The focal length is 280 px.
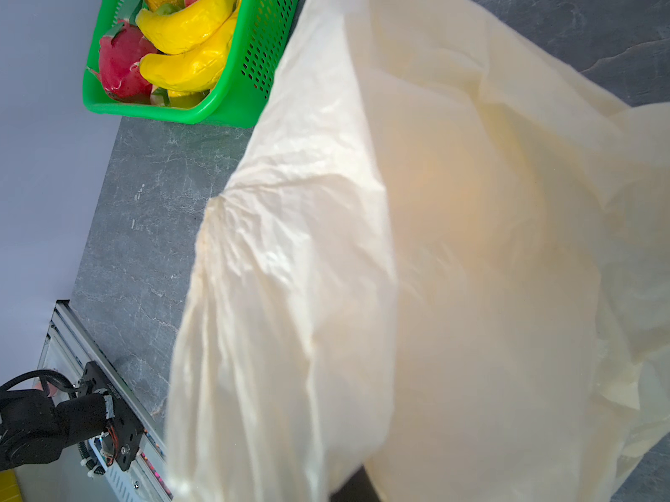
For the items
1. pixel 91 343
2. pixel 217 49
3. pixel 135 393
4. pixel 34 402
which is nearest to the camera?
pixel 217 49

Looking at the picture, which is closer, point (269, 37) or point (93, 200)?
point (269, 37)

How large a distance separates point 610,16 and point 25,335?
1.02 metres

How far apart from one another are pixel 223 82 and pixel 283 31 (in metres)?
0.13

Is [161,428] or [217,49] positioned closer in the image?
[217,49]

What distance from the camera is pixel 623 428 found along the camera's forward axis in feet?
0.63

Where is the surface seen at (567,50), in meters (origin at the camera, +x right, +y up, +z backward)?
(0.184, 0.150, -0.229)

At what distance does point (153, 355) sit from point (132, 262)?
16.4 cm

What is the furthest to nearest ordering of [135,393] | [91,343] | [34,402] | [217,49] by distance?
[91,343] → [135,393] → [34,402] → [217,49]

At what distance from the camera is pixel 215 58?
0.29 metres

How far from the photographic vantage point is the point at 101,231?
1.838ft

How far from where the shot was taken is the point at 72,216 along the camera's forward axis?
0.58 metres

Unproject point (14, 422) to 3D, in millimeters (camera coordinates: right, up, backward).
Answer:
(-395, -198, -333)

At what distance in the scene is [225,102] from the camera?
0.30 m

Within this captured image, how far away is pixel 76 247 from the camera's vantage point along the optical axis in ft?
1.97

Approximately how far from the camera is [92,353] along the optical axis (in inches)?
20.46

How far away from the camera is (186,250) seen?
421mm

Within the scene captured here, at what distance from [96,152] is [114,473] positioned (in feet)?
1.89

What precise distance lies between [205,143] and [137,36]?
0.603ft

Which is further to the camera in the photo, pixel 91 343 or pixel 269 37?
pixel 91 343

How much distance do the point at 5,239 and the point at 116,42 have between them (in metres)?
0.42

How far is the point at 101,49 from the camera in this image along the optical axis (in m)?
0.40

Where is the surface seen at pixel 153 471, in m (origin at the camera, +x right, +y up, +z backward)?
(-0.266, -0.302, -0.407)
